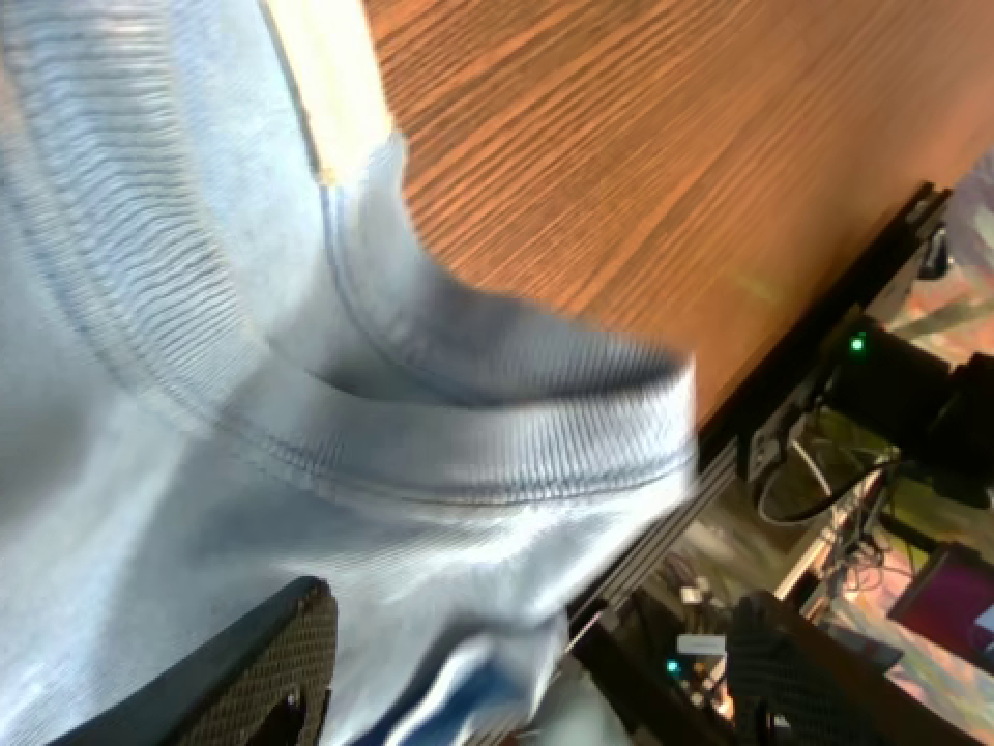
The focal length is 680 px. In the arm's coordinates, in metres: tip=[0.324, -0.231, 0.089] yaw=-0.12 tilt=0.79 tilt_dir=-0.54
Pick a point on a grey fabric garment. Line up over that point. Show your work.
Grey fabric garment: at (210, 407)
Spot straight below the gripper: (259, 330)
Gap right in the picture ~ -0.016 m
Gap up in the picture ~ -0.011 m
Picture right, in the arm's axes = (cos(yaw), sin(yaw)) = (cos(-0.12), sin(-0.12)) = (0.993, -0.120)
Picture up, in the arm's axes = (-sin(yaw), cos(yaw)) = (0.120, 0.993)
Move = gap right * picture right + gap up * picture up = -0.016 * (0.993, -0.120) + (-0.011) * (0.120, 0.993) = (-0.017, -0.009) m
New position = tip + move = (0.324, -0.231) + (-0.017, -0.009) = (0.307, -0.240) m
Distance to move = sqrt((-0.017)**2 + (-0.009)**2) = 0.019 m
Lined up already (within 0.02 m)? 0.019 < 0.02, so yes
